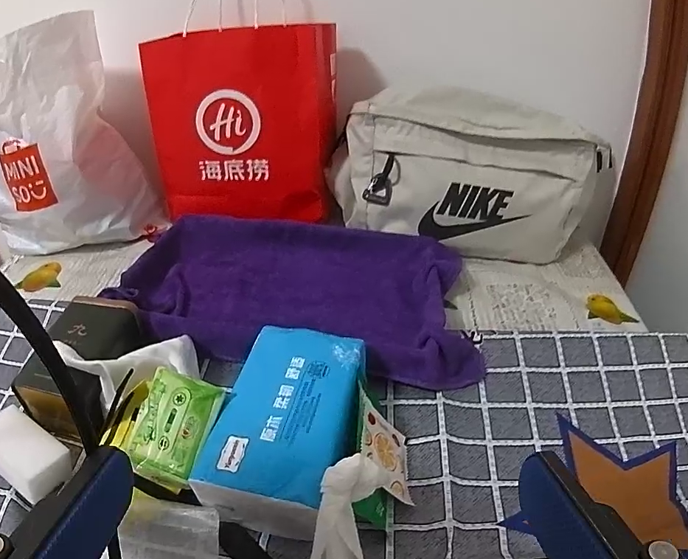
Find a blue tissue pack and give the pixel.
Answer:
(289, 417)

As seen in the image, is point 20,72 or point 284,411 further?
point 20,72

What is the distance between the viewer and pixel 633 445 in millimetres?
326

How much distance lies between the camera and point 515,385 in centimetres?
38.5

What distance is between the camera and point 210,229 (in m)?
0.567

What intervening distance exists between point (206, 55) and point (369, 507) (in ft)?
1.654

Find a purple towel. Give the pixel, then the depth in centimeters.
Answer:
[304, 285], 50.9 centimeters

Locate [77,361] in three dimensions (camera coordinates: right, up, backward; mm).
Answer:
(-204, -59, -300)

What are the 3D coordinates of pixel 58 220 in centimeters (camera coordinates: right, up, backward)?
(-38.1, 8.8, -51.9)

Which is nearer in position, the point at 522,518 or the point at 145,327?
the point at 522,518

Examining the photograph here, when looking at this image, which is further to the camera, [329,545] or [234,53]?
[234,53]

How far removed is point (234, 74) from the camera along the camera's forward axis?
0.492m

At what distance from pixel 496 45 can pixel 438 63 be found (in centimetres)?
9.2

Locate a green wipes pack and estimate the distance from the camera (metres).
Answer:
(171, 421), 0.276 metres

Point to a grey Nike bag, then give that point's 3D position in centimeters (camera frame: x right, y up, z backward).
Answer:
(466, 181), at (14.6, 11.8, -52.2)

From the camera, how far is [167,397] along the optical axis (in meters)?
0.285

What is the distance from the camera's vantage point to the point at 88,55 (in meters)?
0.454

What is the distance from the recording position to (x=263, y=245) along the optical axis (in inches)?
22.19

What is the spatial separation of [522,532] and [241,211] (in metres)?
0.501

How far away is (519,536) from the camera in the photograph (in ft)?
0.868

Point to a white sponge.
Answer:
[23, 454]

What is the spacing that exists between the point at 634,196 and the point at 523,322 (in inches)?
15.02
